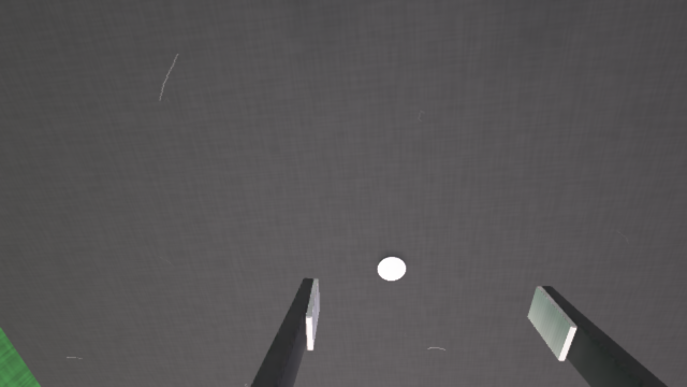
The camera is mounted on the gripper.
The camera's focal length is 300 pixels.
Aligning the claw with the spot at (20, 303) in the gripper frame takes 13.0 in to the left and 3.5 in down.
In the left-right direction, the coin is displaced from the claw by 0.2 in to the left.
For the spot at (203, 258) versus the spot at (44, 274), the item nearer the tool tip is the spot at (203, 258).
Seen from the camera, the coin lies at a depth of 9.0 in.
